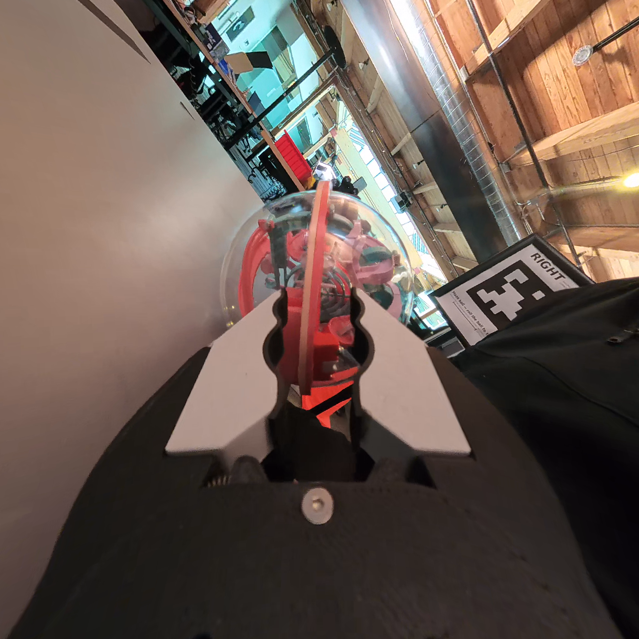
- viewer distance to pixel (411, 299) (mm): 185
- sensor-to-pixel (562, 318) distance (mm): 318
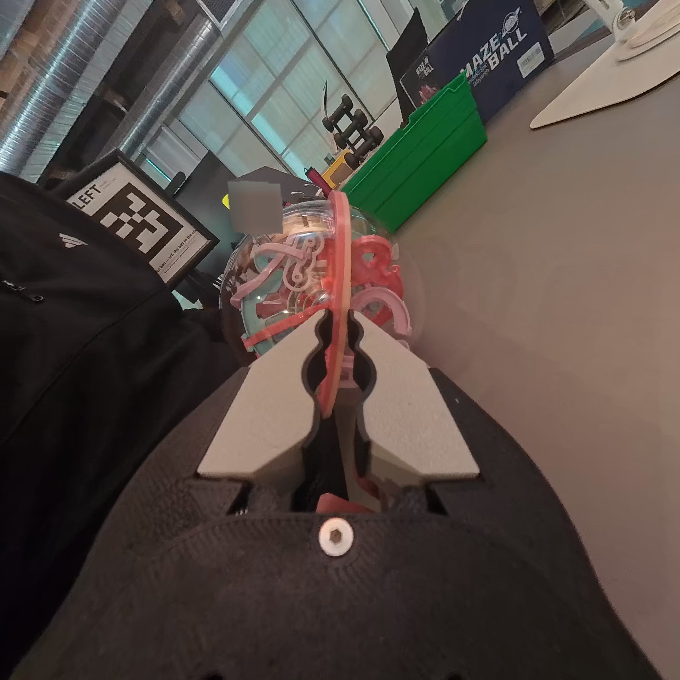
- viewer distance to pixel (67, 161) (mm): 3765
- sensor-to-pixel (657, 403) distance (mm): 116
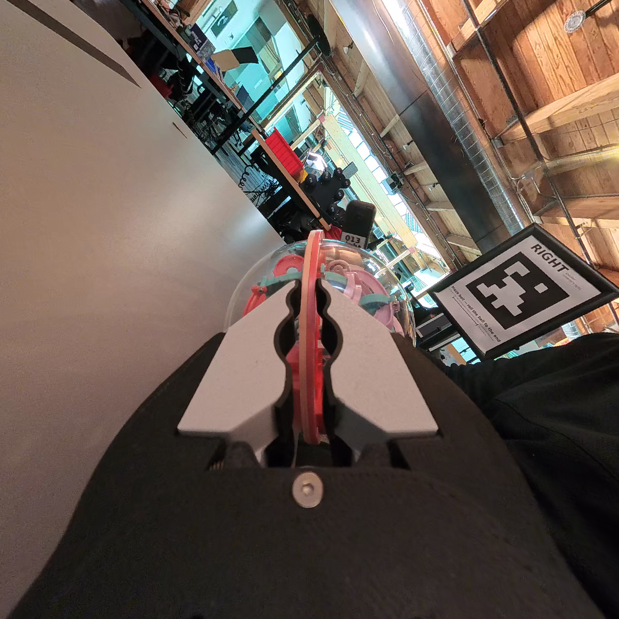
- viewer distance to pixel (486, 427) (mm): 64
- sensor-to-pixel (126, 196) distance (mm): 264
